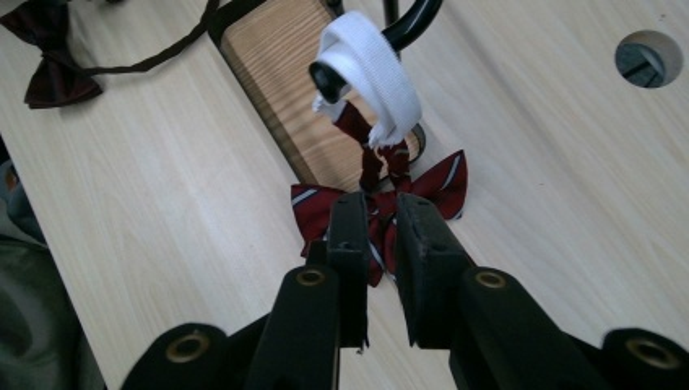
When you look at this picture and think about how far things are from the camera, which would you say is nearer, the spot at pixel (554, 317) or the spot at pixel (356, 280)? The spot at pixel (356, 280).
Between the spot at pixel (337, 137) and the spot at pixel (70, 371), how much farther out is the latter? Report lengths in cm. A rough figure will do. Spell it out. Eight centimetres.
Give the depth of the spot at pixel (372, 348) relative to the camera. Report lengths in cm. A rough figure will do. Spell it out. Twenty-eight centimetres.
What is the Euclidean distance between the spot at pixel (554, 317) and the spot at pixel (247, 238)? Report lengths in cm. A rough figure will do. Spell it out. Twenty-five centimetres.
